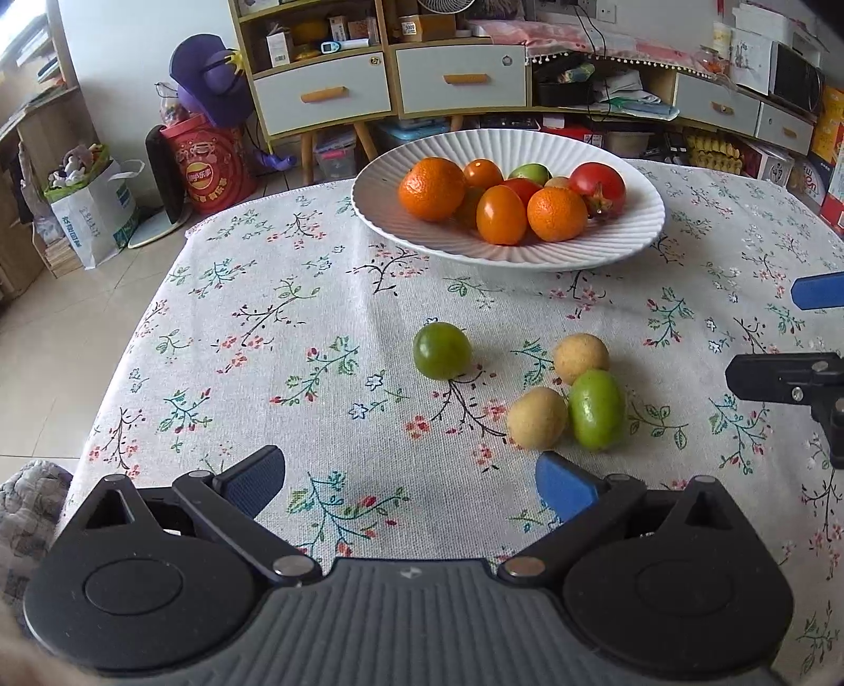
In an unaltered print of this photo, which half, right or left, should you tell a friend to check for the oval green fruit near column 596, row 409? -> right
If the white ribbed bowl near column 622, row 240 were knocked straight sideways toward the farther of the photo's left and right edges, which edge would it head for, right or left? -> left
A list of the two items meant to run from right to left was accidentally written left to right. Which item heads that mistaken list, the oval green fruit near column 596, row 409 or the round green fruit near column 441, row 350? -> the round green fruit
